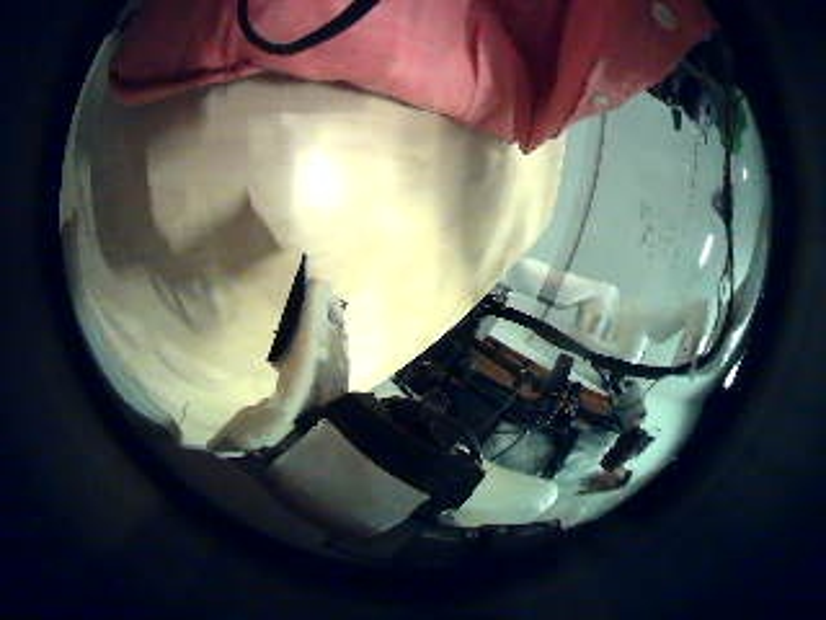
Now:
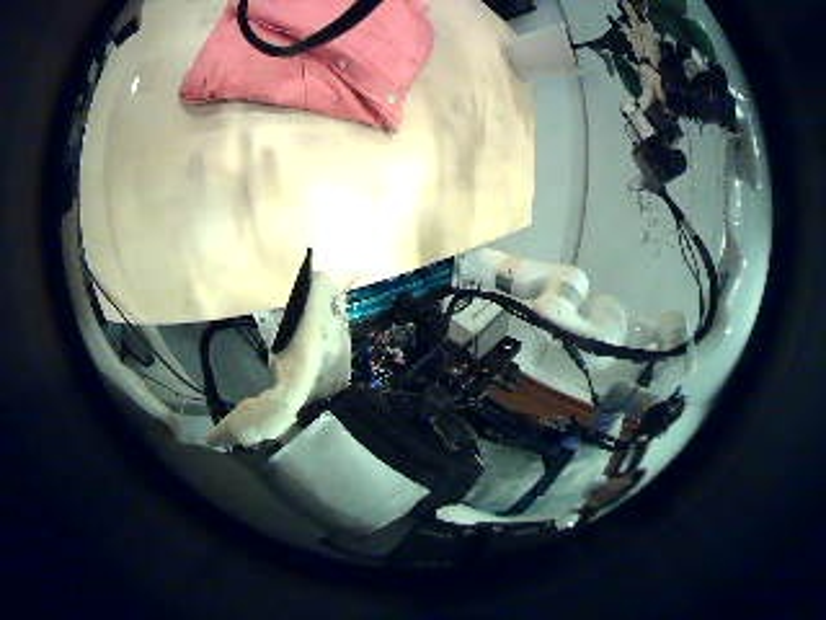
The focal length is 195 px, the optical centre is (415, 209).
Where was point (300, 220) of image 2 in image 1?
[387, 307]
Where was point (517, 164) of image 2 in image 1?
[555, 167]
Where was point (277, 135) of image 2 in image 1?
[344, 165]
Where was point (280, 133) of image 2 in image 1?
[350, 159]
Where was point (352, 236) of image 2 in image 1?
[441, 296]
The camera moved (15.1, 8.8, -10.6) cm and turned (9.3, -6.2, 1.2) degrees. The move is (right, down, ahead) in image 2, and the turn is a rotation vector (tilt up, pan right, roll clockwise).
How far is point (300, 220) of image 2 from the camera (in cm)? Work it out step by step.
Same point in image 1: (387, 307)
Lens distortion: too large to triangulate
Depth by eye ≈ 24.1 cm
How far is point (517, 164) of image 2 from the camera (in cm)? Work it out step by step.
Same point in image 1: (555, 167)
Lens distortion: too large to triangulate
Depth by eye ≈ 58.2 cm
